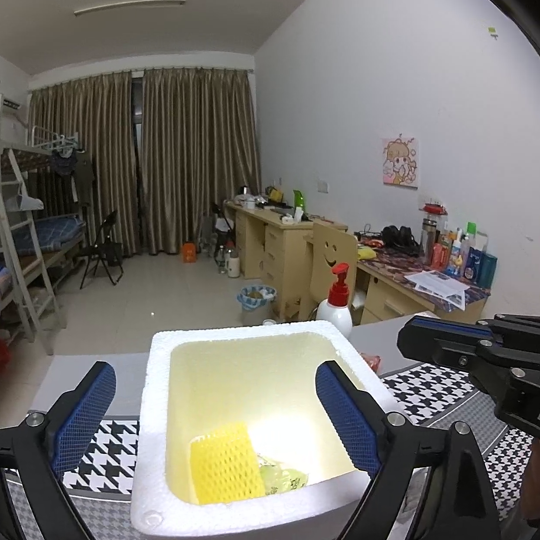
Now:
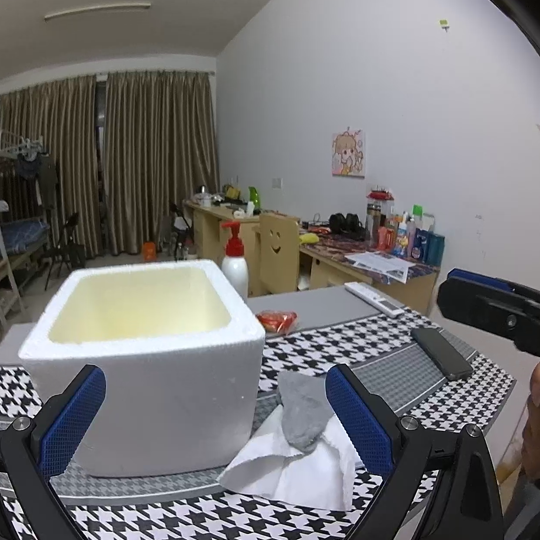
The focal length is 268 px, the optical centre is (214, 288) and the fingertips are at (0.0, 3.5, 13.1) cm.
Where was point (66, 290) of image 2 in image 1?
[159, 371]
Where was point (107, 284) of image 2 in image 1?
[204, 354]
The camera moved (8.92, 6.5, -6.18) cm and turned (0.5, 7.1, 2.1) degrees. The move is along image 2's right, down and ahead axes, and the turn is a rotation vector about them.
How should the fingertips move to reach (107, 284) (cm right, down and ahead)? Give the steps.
Same point in image 1: (204, 354)
Lens distortion: small
With the camera's turn undone = (204, 354) rotated by (-0.5, -7.1, -2.1) degrees = (173, 358)
Disparity in y = 358 - 284 = 74 px
Pixels from centre = 358 - 288 = 70 px
Depth = (focal length · move down - pixels from centre · move ahead) / disparity = (268 · 6.5 - 70 · (-6.18)) / 74 = (1742 - (-432.6)) / 74 = 2174.6 / 74 = 29.4 cm
Right of the camera ≈ -12.4 cm
Down from the camera ≈ -0.6 cm
From the fingertips = (right, down, depth) - fingertips = (-12.4, -0.6, 29.4) - (0.0, 3.5, 13.1) = (-12.4, -4.1, 16.3) cm
Between the fingers? no
